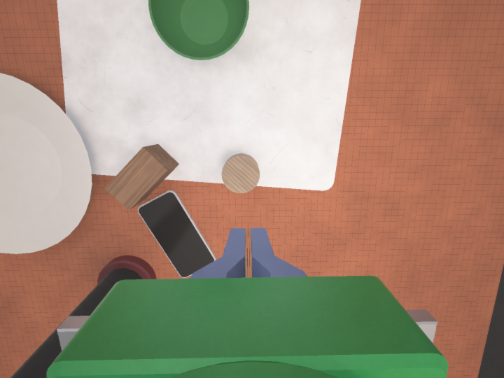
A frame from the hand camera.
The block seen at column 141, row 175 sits 0.350 metres from the camera.
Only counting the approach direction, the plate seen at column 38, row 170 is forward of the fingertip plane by 0.271 metres.
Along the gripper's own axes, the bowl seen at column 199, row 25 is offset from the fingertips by 0.064 metres to the left, 0.187 metres up and 0.276 metres forward.
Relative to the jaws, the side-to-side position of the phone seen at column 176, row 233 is 0.113 metres to the left.
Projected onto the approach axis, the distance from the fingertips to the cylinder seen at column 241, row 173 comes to 0.241 metres.
